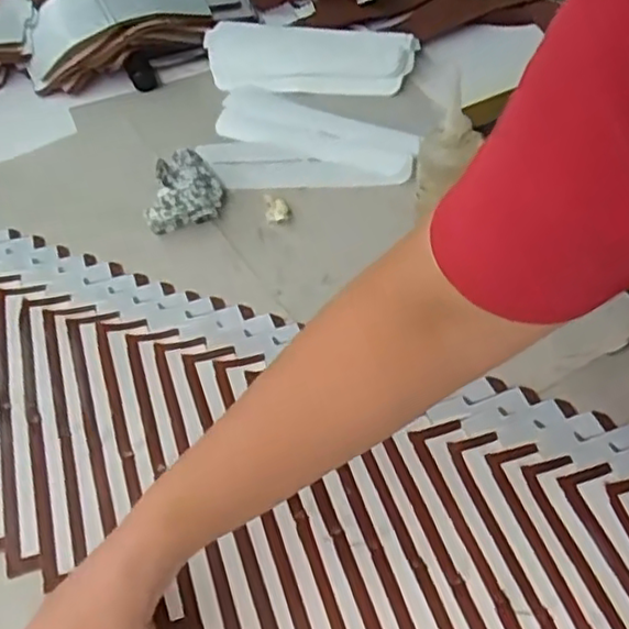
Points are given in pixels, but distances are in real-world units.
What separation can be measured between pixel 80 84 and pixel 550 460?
66.1 cm

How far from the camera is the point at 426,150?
0.569 m

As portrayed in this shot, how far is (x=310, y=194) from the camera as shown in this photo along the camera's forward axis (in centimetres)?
69.1

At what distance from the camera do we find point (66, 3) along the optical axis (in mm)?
853

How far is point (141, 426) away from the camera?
0.531 metres

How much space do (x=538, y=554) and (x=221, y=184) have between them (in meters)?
0.444

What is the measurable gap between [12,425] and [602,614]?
0.422 meters

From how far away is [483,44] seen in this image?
0.816 meters

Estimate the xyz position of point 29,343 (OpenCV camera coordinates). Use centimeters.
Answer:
(-22.8, 2.2, 59.4)

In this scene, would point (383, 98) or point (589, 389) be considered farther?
point (383, 98)

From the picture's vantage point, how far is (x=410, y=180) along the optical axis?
0.684m

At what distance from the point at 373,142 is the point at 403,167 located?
0.176ft

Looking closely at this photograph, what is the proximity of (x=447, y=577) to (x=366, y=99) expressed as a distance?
52.4 cm

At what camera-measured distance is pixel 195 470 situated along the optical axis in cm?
38.2

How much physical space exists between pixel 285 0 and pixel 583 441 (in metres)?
0.672

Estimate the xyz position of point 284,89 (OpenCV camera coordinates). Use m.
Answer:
(-0.034, -0.256, 0.806)

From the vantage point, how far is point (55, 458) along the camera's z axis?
0.531 m

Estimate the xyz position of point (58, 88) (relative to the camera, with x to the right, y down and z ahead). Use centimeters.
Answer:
(-29.5, -26.2, 83.7)

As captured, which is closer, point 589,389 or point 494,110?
point 589,389

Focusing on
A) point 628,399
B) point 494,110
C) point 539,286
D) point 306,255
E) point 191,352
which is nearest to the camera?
point 539,286

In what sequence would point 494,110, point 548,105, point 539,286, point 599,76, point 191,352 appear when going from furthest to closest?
point 494,110, point 191,352, point 539,286, point 548,105, point 599,76

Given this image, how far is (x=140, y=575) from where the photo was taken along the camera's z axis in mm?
382

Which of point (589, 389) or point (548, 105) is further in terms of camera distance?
point (589, 389)
